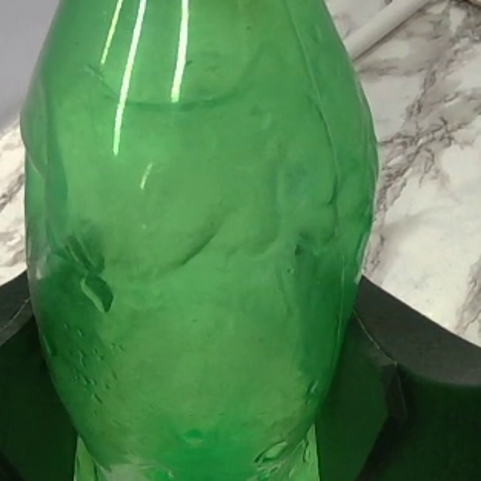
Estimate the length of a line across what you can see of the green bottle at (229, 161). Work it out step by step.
Real size ~ 5.0 cm
Opposite edges: (25, 161), (377, 161)
Size in the image = 377 - 25 = 352 px
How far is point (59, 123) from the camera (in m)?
0.076
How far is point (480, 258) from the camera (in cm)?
50.8
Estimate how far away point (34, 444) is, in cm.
9.4
